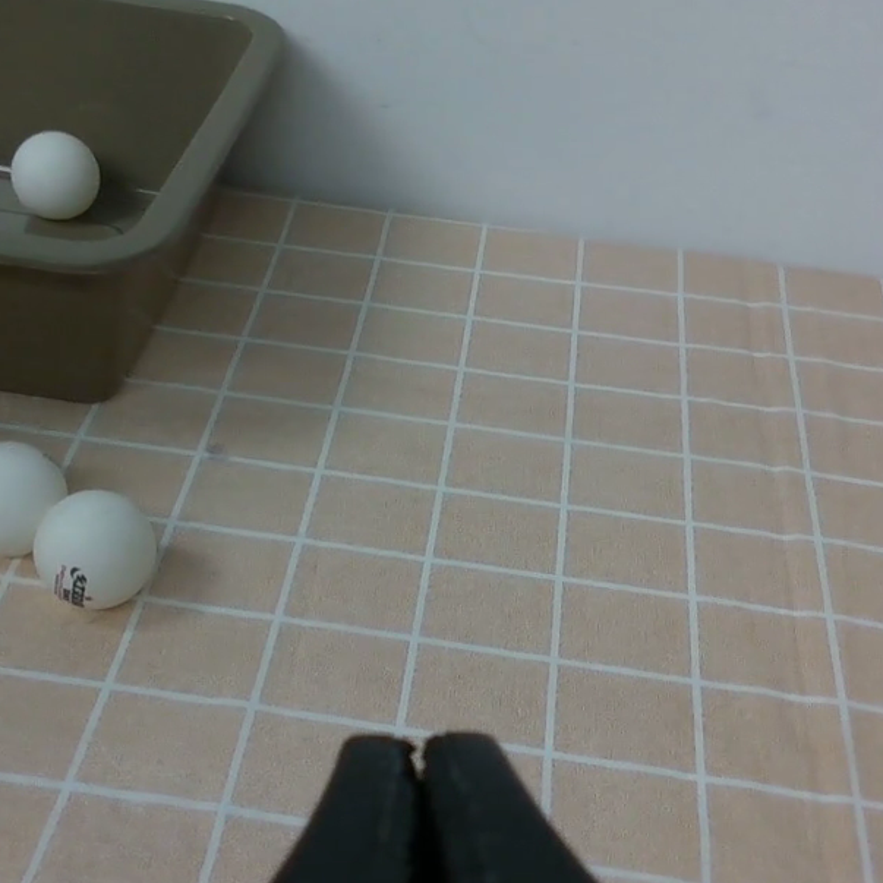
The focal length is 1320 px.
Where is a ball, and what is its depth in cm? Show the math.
Location: (95, 542)
Edge pixels: (51, 510), (139, 590)
Apparent size = √((139 - 51)² + (590 - 510)²) = 119 px
Actual size ≈ 3.9 cm
Depth = focal length · actual size / apparent size = 1320 · 3.9 / 119 = 43.3 cm
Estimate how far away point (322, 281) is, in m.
0.614
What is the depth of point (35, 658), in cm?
44.1
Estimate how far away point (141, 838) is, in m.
0.393
